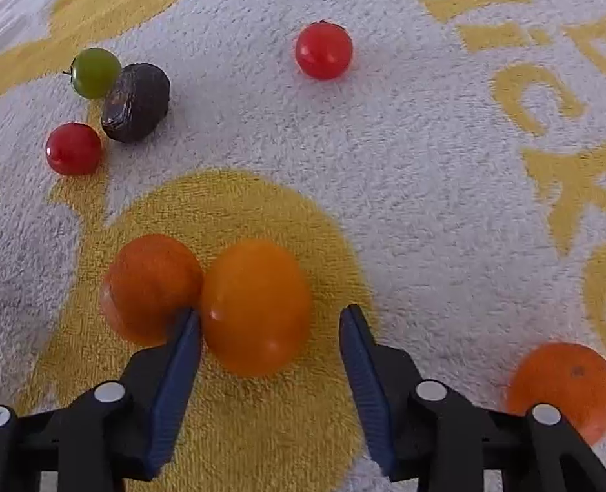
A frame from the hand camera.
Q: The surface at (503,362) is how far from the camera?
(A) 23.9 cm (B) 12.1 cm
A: B
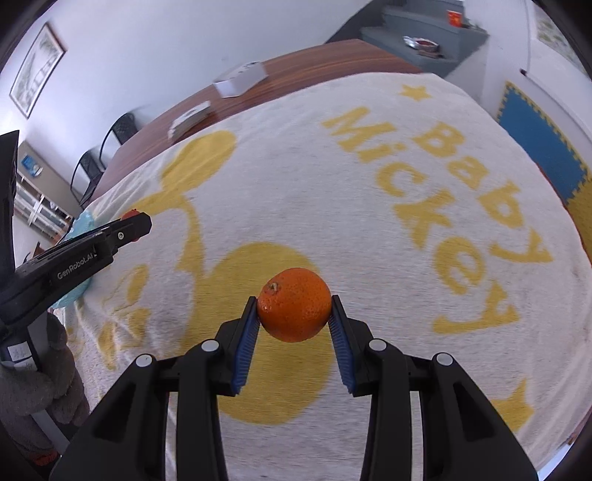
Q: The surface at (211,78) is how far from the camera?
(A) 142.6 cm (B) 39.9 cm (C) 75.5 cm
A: A
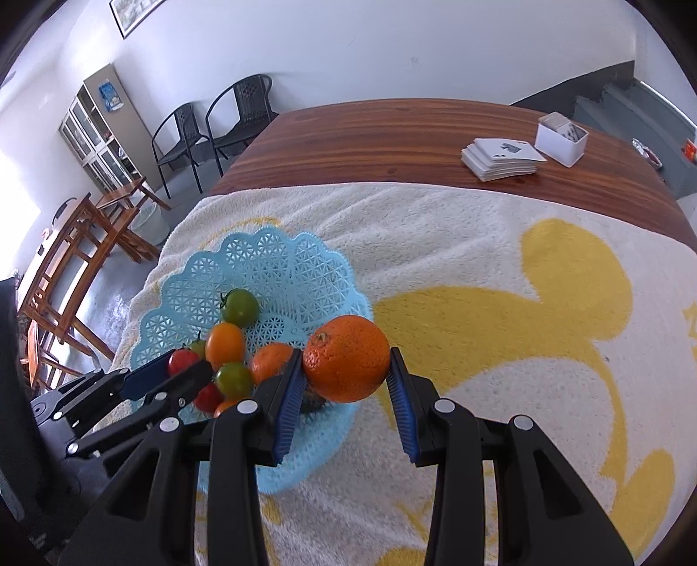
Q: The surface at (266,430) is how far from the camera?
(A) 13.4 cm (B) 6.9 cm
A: B
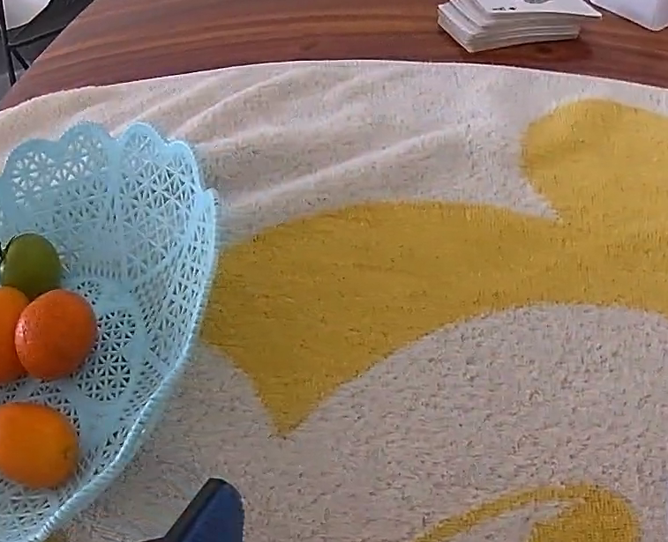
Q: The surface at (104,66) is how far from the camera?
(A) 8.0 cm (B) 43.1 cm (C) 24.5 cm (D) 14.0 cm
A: B
